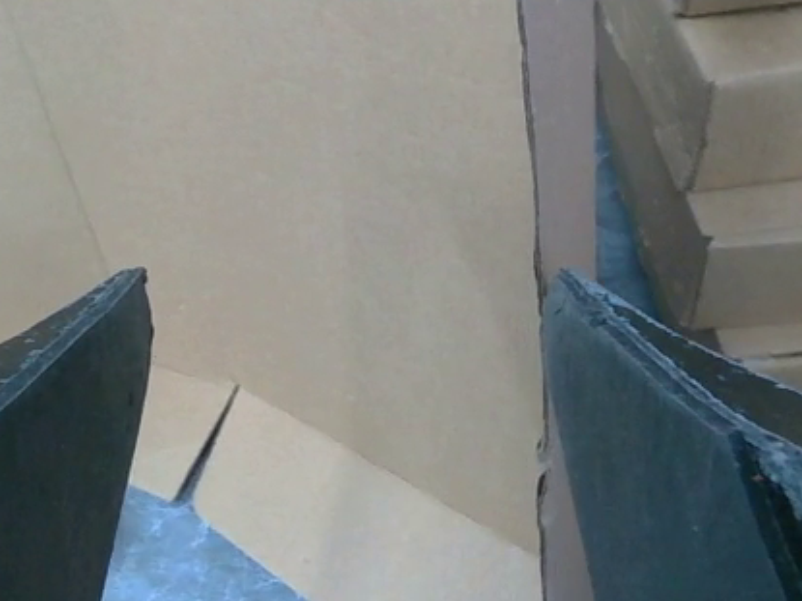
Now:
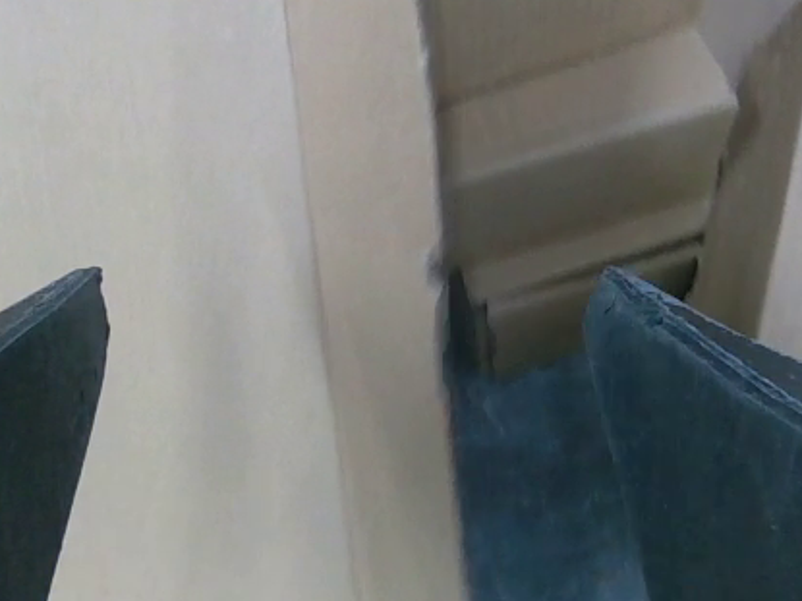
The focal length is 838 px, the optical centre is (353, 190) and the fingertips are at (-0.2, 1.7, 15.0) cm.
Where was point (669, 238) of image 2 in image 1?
out of view
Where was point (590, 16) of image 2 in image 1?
out of view
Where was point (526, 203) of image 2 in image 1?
[787, 280]
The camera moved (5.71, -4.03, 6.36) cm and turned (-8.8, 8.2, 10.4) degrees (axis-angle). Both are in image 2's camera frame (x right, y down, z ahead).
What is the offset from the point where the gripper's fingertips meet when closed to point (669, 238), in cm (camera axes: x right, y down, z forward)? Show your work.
Match in image 1: out of view, so can't triangulate
Depth by eye ≈ 25.5 cm
Right of the camera = (x - centre x) · depth / focal length = (669 - 353) · 25.5 / 838 = 9.6 cm
Down from the camera = (y - centre y) · depth / focal length = (238 - 190) · 25.5 / 838 = 1.5 cm
From the fingertips = (right, down, depth) - fingertips = (9.6, 1.5, 25.5) - (-0.2, 1.7, 15.0) = (9.8, -0.2, 10.5) cm
Between the fingers? no
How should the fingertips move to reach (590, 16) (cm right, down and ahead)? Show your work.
Match in image 1: out of view, so can't triangulate
Depth by eye ≈ 21.9 cm
Right of the camera = (x - centre x) · depth / focal length = (590 - 353) · 21.9 / 838 = 6.2 cm
Down from the camera = (y - centre y) · depth / focal length = (16 - 190) · 21.9 / 838 = -4.5 cm
From the fingertips = (right, down, depth) - fingertips = (6.2, -4.5, 21.9) - (-0.2, 1.7, 15.0) = (6.4, -6.2, 6.9) cm
Between the fingers? no
